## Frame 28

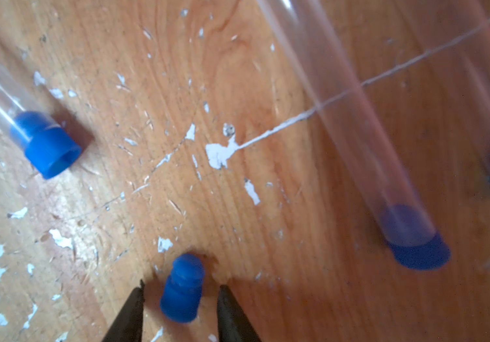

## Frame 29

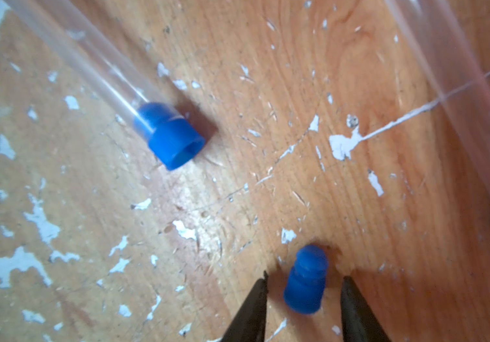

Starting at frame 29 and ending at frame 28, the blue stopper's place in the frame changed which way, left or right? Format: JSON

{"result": "left"}

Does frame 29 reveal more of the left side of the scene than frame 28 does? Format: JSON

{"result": "yes"}

